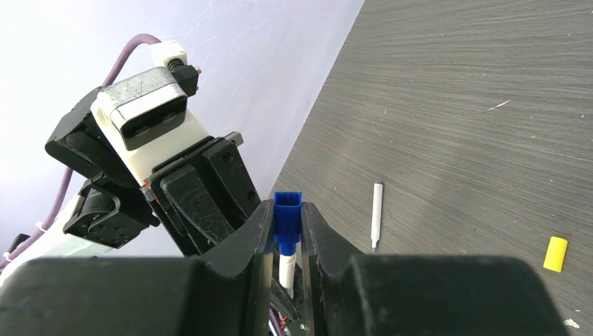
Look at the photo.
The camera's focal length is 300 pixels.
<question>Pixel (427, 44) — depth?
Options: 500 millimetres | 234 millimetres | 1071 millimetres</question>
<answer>500 millimetres</answer>
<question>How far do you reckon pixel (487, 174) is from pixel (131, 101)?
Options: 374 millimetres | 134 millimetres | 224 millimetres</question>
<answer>374 millimetres</answer>
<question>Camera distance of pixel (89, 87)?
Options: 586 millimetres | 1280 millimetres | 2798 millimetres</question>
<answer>586 millimetres</answer>
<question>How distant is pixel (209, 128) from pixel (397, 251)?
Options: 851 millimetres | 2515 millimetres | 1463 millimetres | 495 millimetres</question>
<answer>495 millimetres</answer>
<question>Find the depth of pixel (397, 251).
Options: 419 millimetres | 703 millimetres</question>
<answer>419 millimetres</answer>
